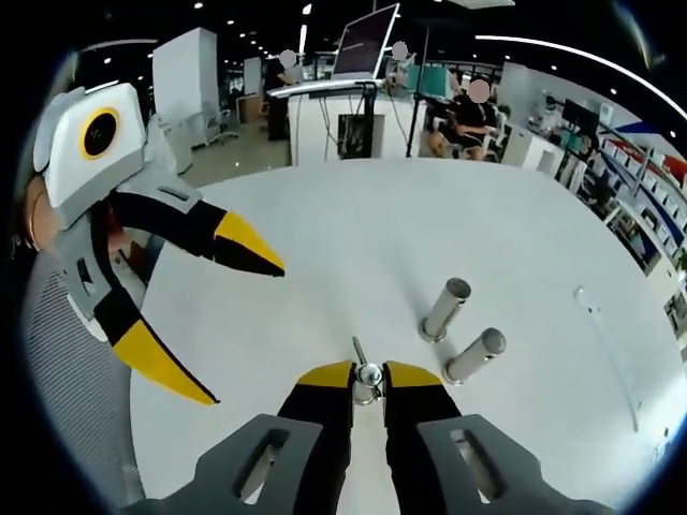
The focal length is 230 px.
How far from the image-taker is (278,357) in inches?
6.57

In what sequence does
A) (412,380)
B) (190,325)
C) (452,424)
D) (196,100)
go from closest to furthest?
1. (452,424)
2. (412,380)
3. (190,325)
4. (196,100)

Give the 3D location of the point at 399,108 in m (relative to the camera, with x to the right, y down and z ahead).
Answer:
(0.357, -1.291, 1.586)

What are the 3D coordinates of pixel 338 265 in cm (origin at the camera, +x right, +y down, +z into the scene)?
(-2.0, 0.4, 24.2)

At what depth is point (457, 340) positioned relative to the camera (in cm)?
18.3

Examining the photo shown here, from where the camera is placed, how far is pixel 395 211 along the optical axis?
318 mm

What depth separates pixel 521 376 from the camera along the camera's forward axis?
0.500 feet

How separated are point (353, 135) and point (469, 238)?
2.235 meters

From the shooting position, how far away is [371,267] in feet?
0.790

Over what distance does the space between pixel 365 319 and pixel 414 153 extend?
2.130 m

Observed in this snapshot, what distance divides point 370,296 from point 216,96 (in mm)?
4378

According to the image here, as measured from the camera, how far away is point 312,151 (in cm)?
175.9

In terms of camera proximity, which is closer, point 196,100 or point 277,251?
point 277,251

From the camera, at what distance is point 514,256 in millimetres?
266

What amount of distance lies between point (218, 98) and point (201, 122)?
2.331 feet

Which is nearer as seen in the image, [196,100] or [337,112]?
[337,112]

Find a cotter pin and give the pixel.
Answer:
[357, 349]

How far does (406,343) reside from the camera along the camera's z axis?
0.596 feet
